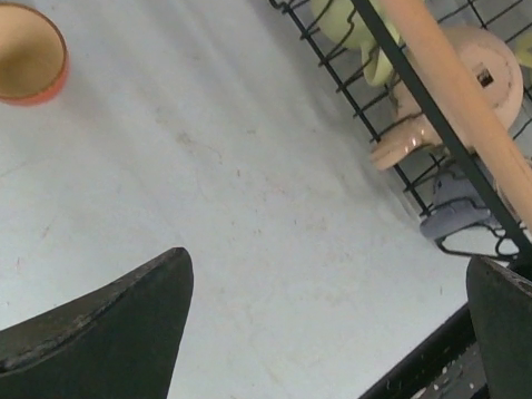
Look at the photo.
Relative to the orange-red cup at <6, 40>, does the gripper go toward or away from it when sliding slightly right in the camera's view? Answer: away from
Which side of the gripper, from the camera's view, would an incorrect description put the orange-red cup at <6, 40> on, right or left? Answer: right
